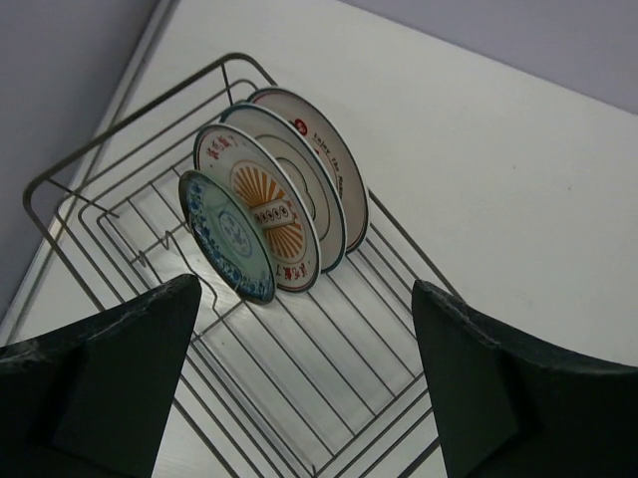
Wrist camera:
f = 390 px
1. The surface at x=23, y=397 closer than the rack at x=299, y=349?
Yes
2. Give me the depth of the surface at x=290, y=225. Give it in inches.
14.1
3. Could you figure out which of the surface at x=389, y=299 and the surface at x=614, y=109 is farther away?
surface at x=614, y=109
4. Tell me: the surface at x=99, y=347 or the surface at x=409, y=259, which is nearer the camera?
surface at x=99, y=347
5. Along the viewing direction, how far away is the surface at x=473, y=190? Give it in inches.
19.9
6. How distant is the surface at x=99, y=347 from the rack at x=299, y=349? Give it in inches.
14.6
